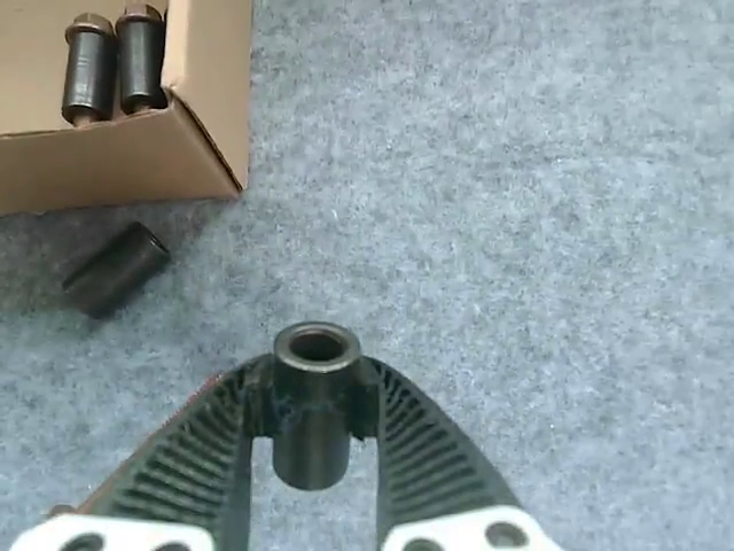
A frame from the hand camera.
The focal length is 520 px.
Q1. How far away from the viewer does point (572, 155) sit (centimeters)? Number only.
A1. 19.3

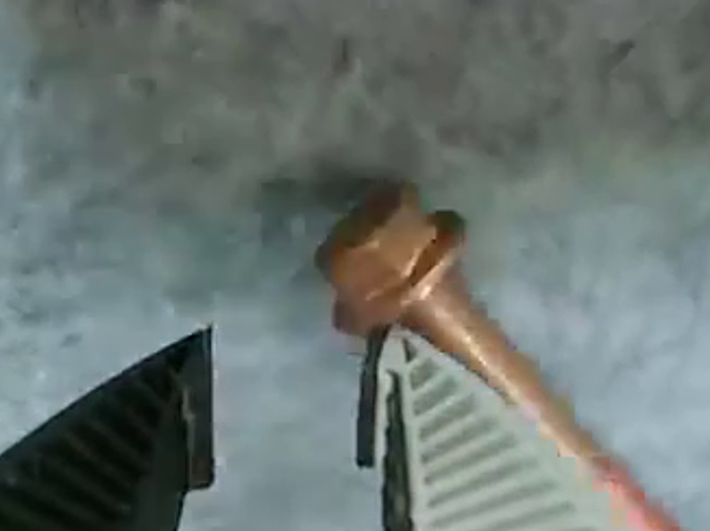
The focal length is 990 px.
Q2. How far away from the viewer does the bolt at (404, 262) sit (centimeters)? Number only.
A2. 11.8

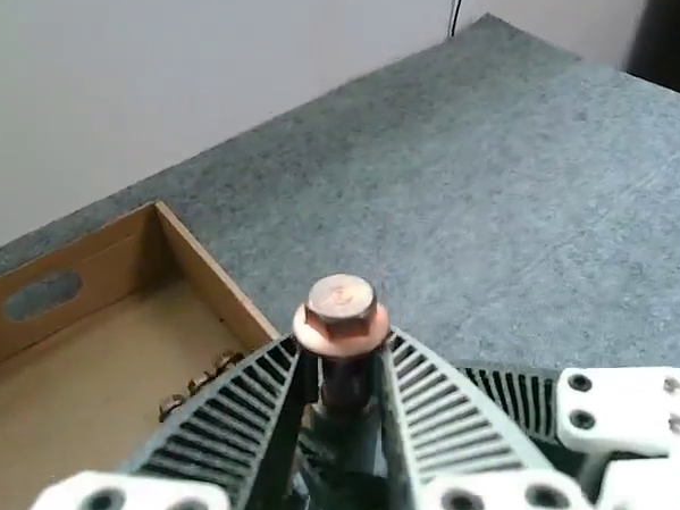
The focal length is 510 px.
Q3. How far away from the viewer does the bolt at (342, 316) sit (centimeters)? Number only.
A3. 11.3

